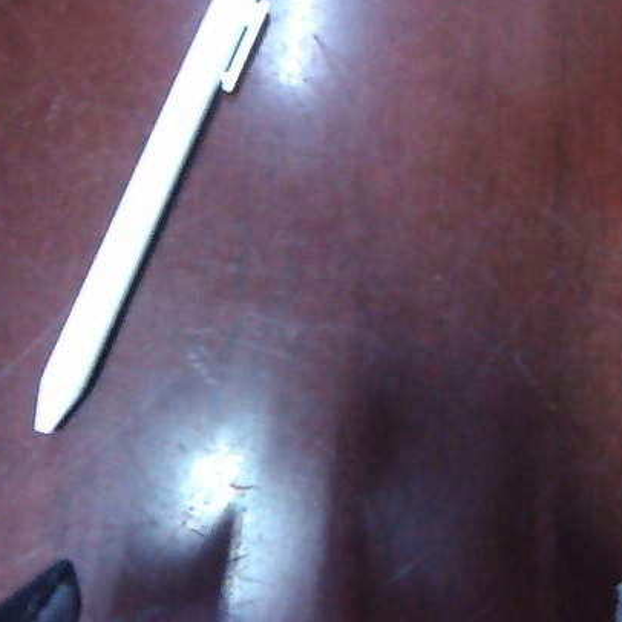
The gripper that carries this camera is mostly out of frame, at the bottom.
the white pen offset left or right of the fingertips (mm; use signs: + is right) = -43
TCP to the white pen along tool axis (mm) = 147
